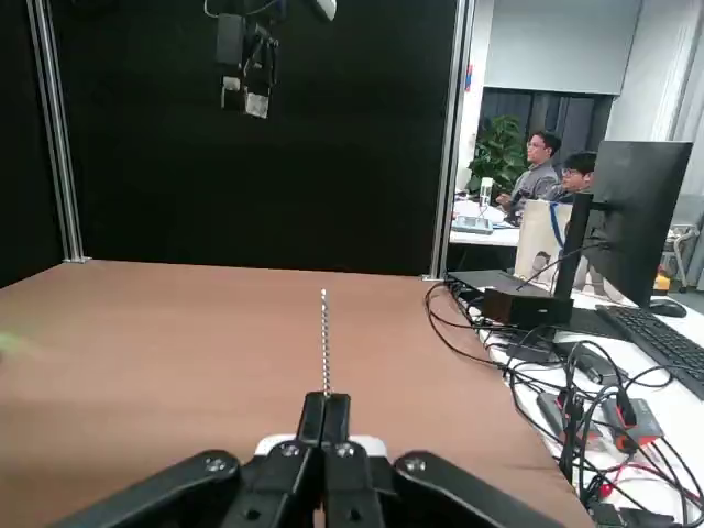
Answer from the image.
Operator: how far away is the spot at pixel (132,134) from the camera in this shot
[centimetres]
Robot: About 125.2 centimetres.
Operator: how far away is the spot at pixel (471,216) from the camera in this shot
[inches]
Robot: About 96.2 inches.
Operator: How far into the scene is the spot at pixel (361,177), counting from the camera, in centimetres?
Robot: About 127.2 centimetres.
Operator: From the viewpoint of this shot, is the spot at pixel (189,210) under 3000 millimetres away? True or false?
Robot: True.
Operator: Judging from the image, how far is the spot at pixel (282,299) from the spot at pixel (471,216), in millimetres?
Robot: About 1622 millimetres.
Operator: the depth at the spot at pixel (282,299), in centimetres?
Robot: About 112.2 centimetres.
